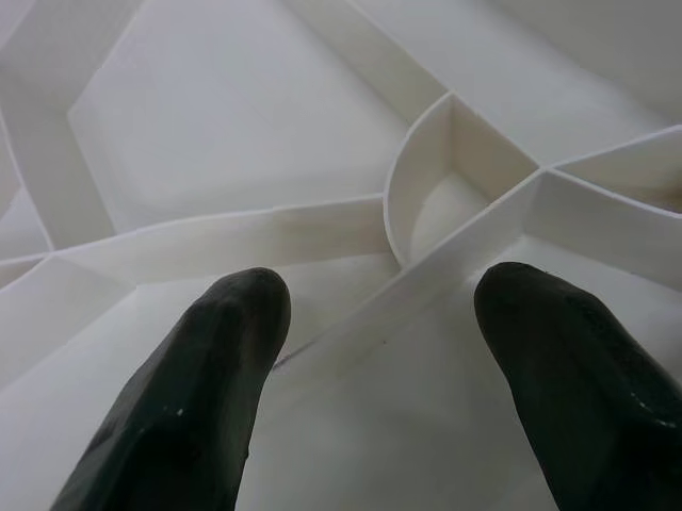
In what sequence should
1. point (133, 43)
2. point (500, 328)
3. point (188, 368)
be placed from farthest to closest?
point (133, 43) → point (500, 328) → point (188, 368)

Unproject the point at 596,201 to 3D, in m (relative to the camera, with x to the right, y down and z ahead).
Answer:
(0.056, -0.012, 0.096)

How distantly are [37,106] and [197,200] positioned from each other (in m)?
0.103

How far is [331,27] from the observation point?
0.158m

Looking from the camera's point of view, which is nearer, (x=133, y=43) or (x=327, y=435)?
(x=327, y=435)

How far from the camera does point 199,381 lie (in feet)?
0.194

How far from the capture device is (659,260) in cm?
9.5

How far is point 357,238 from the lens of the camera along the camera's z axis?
12.3cm

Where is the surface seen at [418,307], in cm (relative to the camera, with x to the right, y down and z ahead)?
(1.9, 1.4, 11.1)

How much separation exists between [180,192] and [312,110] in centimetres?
5.4

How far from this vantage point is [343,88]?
5.94 inches

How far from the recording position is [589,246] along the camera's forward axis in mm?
107

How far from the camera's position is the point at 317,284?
0.408 ft

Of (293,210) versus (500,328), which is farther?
(293,210)

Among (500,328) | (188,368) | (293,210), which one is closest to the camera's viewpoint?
(188,368)

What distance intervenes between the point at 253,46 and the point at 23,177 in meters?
0.097

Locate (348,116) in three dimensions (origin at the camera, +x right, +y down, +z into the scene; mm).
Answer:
(2, -46, 144)

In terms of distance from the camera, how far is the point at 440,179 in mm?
132

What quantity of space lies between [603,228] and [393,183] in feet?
0.174

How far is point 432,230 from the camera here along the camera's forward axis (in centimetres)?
12.2

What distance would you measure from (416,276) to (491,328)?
2.3 centimetres

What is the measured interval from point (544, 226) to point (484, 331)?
0.119 ft

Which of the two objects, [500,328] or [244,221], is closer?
[500,328]
